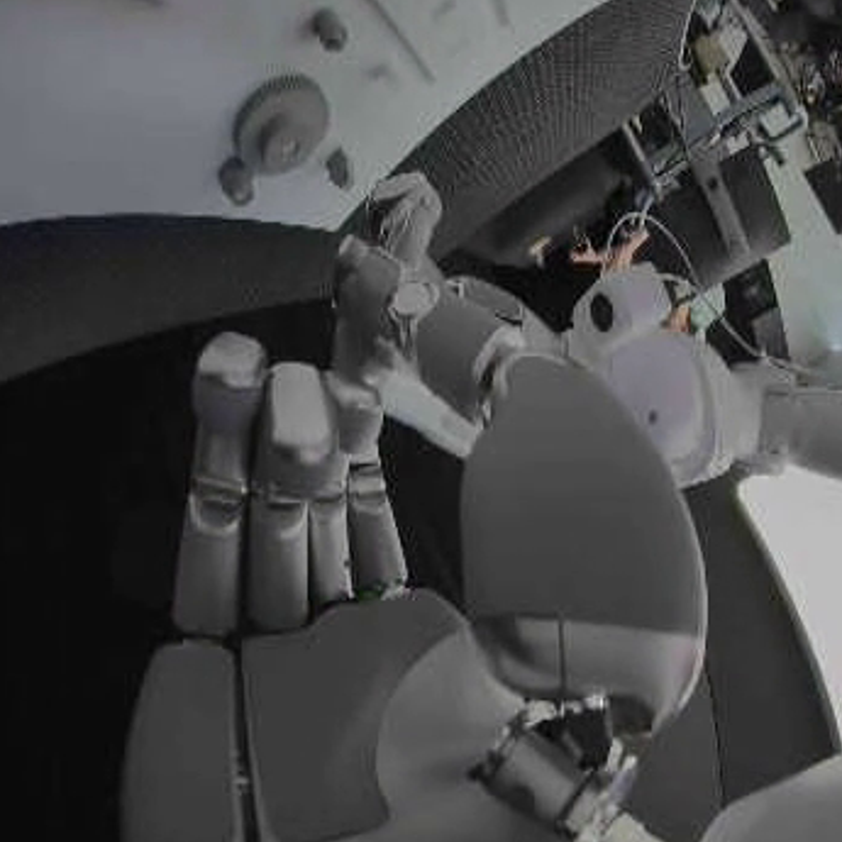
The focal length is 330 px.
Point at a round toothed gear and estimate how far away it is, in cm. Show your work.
Position in the image: (281, 123)
Opposite edges: (281, 79), (281, 172)
Span in pixels = 172 − 79 = 93 px
True span ≈ 4.6 cm
Depth = focal length × true span ÷ span in pixels = 330 × 4.6 ÷ 93 = 16.3 cm
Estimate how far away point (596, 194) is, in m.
1.097
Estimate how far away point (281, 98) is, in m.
0.147
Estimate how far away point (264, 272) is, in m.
0.340
